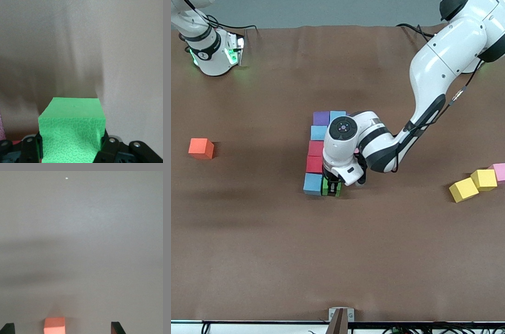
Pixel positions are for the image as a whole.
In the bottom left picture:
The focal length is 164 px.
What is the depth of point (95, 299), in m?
0.536
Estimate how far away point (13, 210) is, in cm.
45.9
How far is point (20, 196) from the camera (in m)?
0.452
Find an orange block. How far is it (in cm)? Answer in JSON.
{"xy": [55, 330], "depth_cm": 48.6}
